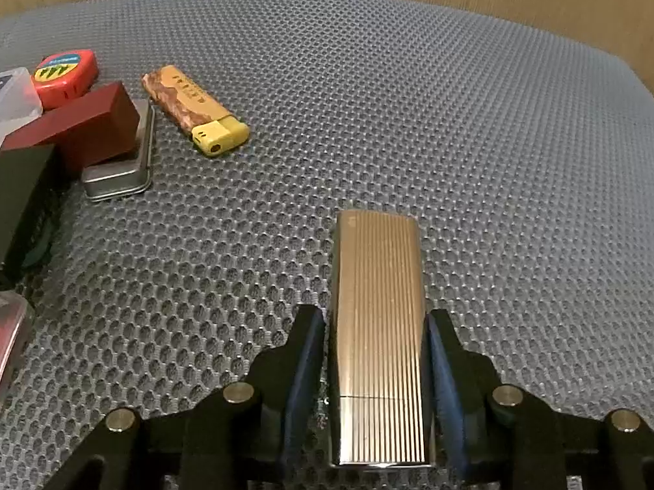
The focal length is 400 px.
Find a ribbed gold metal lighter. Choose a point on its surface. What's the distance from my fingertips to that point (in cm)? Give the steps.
Where the fingertips would meet: pixel (380, 315), depth: about 12.9 cm
Ribbed gold metal lighter: pixel (377, 400), depth: about 10.1 cm
Ahead = object depth - fingertip depth = 10.1 - 12.9 = -2.8 cm
Right of the fingertips: about -0.1 cm
Down from the fingertips: about 1.7 cm
Straight-line distance = sqrt(ahead^2 + right^2 + down^2) = sqrt((-2.8)^2 + (-0.1)^2 + 1.7^2) = 3.3 cm
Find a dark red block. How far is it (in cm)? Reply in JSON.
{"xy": [95, 127], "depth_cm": 13.4}
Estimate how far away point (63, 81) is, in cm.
16.9
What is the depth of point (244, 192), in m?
0.165
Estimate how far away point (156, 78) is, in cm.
19.2
